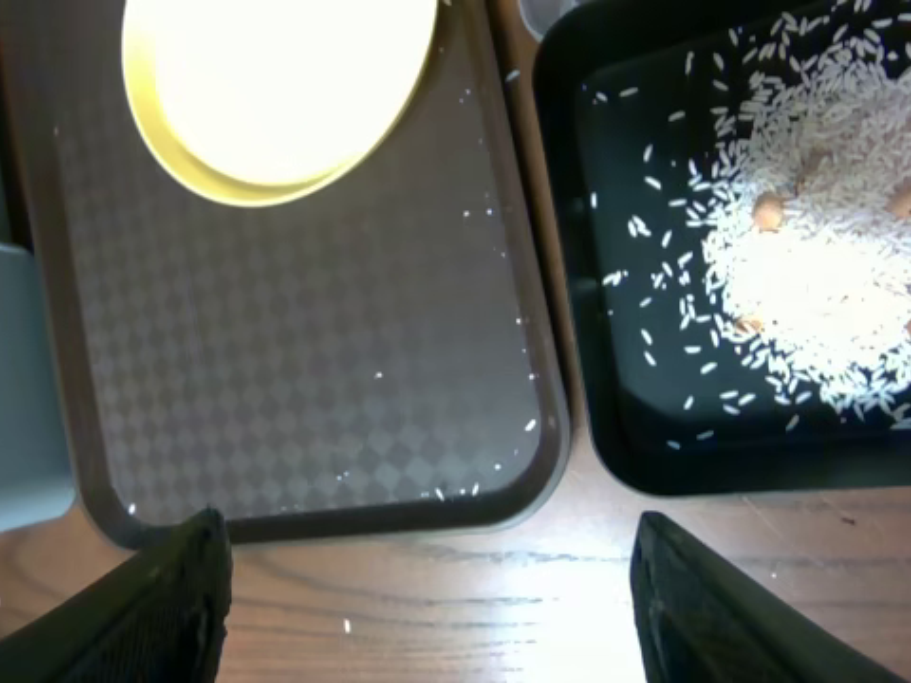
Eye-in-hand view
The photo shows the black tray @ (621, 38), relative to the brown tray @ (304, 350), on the right.
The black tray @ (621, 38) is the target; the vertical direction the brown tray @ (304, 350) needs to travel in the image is up.
